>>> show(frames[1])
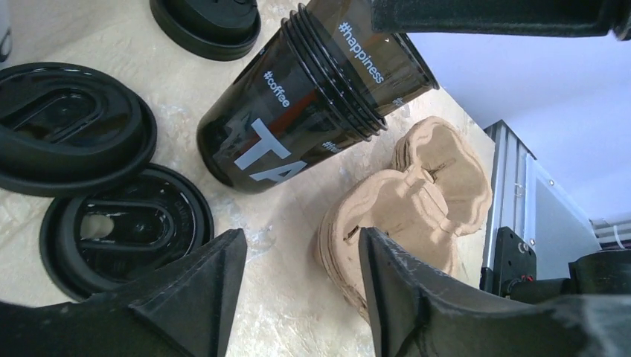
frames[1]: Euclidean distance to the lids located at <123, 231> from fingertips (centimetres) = 11
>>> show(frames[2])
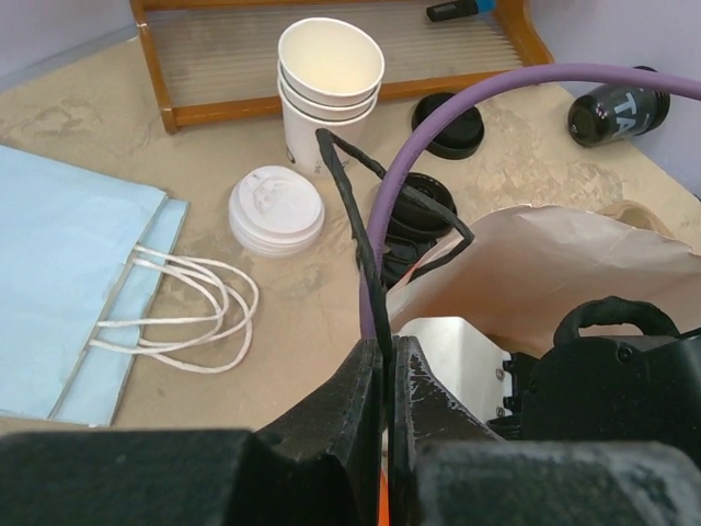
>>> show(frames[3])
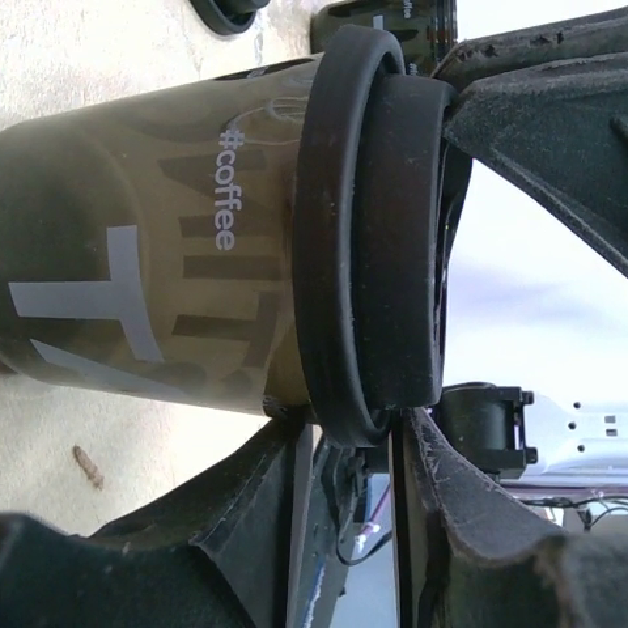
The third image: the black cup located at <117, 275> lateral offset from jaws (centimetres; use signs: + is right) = -4
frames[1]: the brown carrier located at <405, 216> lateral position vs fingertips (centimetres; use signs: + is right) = +8
